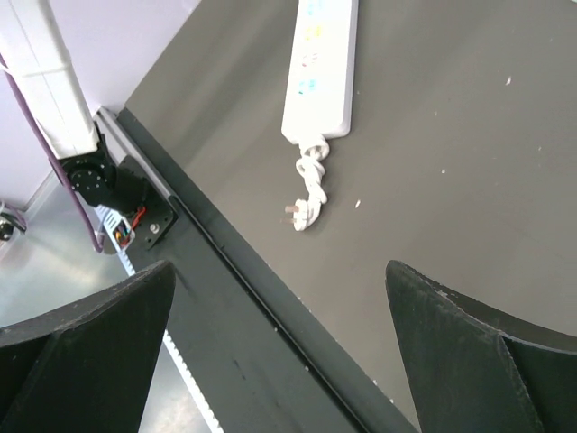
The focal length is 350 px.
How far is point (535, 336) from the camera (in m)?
0.073
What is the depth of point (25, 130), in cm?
68.3
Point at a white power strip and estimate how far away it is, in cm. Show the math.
Location: (321, 74)
Edges: (284, 112), (350, 117)
Size in the image = sqrt((350 - 284)^2 + (117 - 112)^2) = 66 px
True size: about 8.2 cm
Distance = focal length * true size / size in the image = 350 * 8.2 / 66 = 43.5 cm
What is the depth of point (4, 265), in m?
0.728
